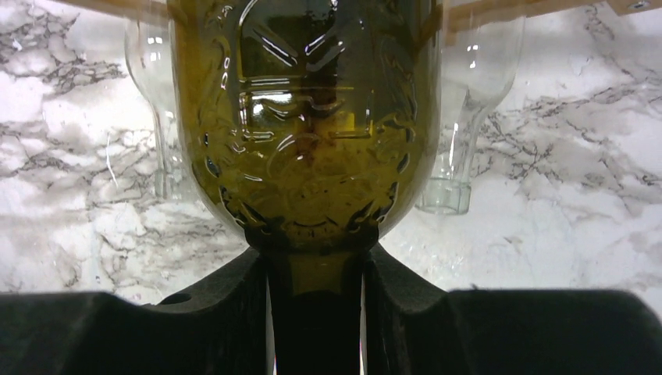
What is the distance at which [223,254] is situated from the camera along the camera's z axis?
274mm

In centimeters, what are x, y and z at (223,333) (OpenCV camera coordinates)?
(-2.1, 2.8, 6.6)

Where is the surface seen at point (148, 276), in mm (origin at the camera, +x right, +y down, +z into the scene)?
(-155, 73, 282)

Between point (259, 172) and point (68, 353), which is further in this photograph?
point (259, 172)

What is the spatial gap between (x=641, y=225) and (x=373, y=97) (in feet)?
0.93

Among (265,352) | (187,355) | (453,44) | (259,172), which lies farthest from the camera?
(453,44)

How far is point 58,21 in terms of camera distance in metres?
0.26

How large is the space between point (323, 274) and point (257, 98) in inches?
1.93

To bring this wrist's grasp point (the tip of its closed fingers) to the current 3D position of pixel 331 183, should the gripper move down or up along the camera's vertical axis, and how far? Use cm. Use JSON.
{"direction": "up", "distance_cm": 2.0}

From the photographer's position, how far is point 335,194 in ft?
0.27

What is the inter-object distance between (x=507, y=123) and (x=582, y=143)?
0.06 m

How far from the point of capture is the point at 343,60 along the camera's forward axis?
70 mm

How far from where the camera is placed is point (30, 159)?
27.7cm

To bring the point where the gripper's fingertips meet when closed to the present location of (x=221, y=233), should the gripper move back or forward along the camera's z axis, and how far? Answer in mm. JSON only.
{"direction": "forward", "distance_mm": 123}

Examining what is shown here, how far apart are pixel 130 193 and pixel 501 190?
292 millimetres

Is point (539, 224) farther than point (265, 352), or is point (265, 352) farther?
point (539, 224)

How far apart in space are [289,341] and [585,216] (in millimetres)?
252

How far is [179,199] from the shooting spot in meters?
0.27

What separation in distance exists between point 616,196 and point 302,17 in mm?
282

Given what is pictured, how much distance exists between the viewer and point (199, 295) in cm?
7.5

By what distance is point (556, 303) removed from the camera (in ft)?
0.11

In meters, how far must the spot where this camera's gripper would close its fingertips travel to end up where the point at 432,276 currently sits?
0.15

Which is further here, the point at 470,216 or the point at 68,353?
the point at 470,216

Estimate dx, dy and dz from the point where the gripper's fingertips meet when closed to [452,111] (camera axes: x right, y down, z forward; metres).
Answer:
(0.093, -0.076, 0.099)

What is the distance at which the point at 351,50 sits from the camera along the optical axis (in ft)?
0.23

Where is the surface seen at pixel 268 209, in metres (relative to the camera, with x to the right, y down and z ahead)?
(-0.016, 0.005, 0.084)

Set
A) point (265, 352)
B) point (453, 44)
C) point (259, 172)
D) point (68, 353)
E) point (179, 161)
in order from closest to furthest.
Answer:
1. point (68, 353)
2. point (259, 172)
3. point (265, 352)
4. point (453, 44)
5. point (179, 161)
